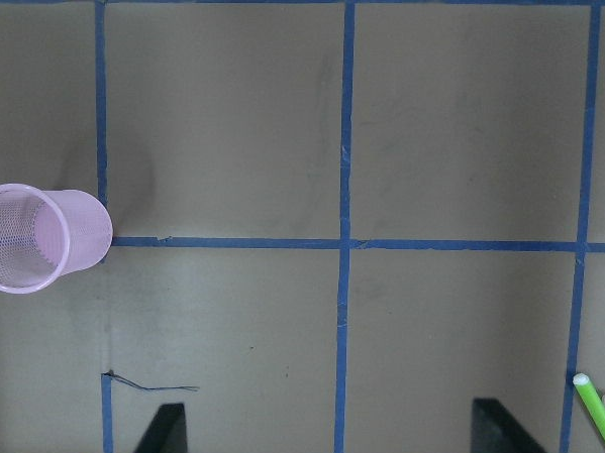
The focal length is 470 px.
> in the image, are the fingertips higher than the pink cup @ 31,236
no
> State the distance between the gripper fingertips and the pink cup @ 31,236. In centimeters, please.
about 41.8 cm
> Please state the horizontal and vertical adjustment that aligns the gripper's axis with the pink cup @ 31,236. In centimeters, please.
27.3 cm left, 2.9 cm up
